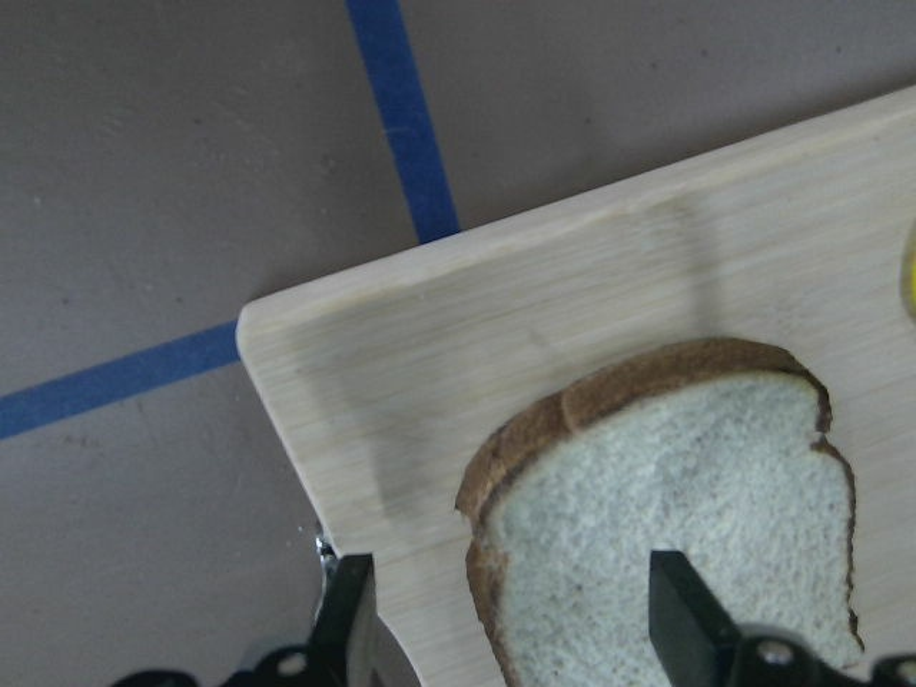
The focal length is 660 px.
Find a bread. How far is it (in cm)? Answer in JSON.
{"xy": [689, 447], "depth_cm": 15.9}
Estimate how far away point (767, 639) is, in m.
0.11
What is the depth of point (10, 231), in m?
0.13
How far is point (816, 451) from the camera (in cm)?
16.7
